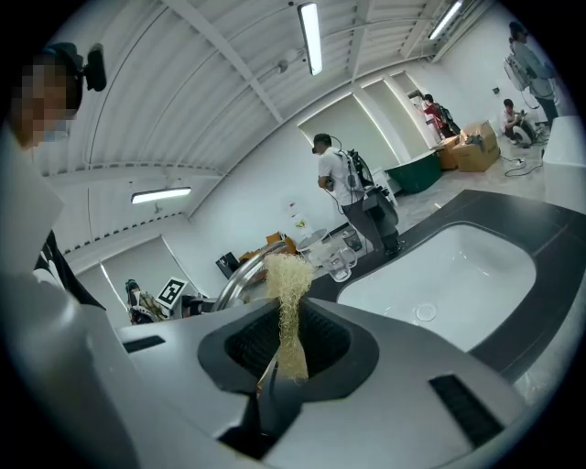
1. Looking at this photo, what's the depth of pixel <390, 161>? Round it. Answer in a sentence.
Measured from the camera, pixel <390, 161> is 2.5 m away.
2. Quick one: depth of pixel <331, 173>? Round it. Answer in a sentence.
Measured from the camera, pixel <331, 173> is 1.3 m away.
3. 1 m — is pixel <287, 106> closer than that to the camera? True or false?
False
